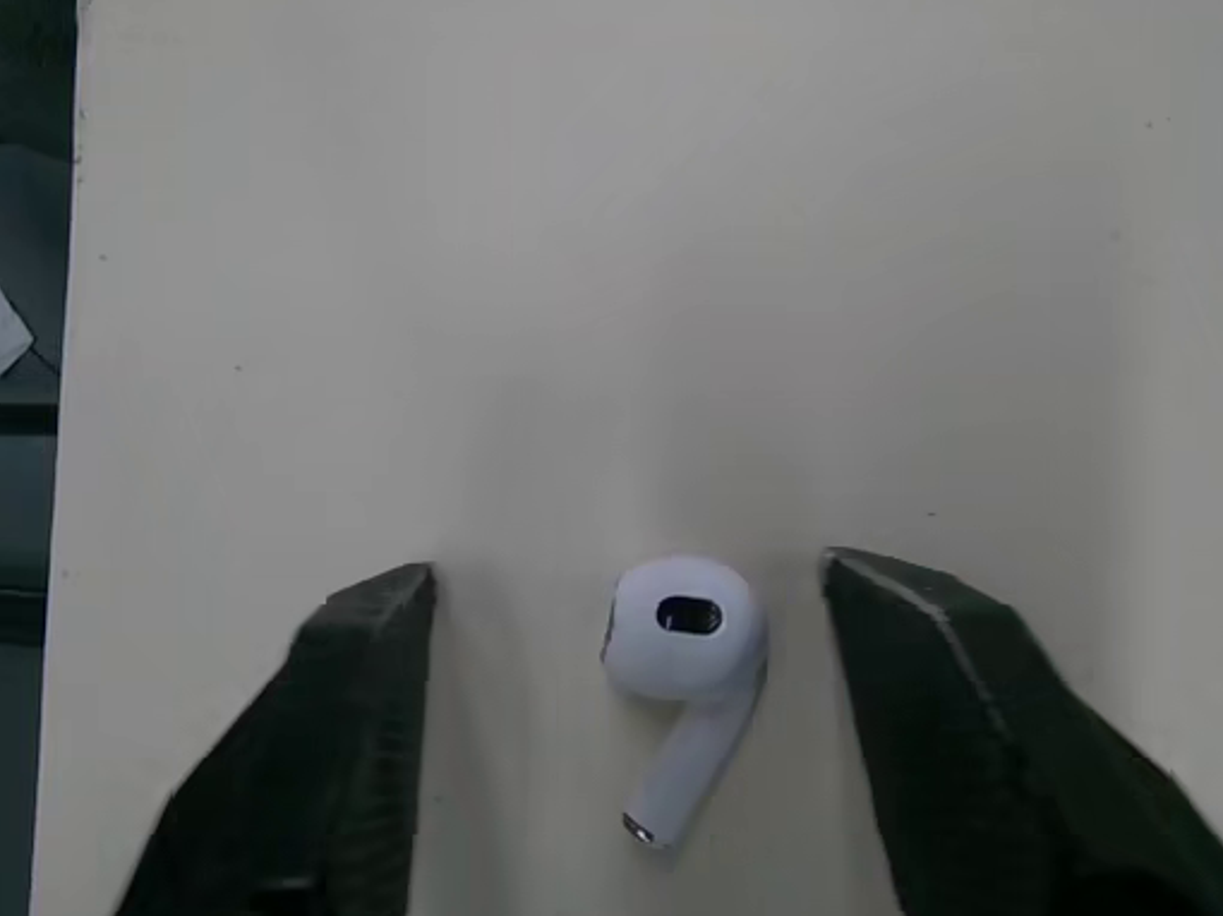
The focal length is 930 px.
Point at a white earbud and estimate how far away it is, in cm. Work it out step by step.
Position in the image: (687, 639)
Edge pixels: (684, 557), (684, 833)
Apparent size = 833 - 557 = 276 px
Real size ≈ 3.0 cm
Depth = focal length * real size / apparent size = 930 * 3.0 / 276 = 10.1 cm
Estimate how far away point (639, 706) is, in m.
0.105
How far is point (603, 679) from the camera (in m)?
0.106
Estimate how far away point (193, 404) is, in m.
0.112
